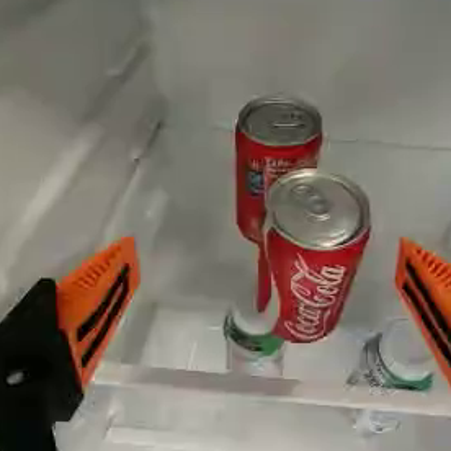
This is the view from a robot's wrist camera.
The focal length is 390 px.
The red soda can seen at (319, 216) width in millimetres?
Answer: approximately 49 millimetres
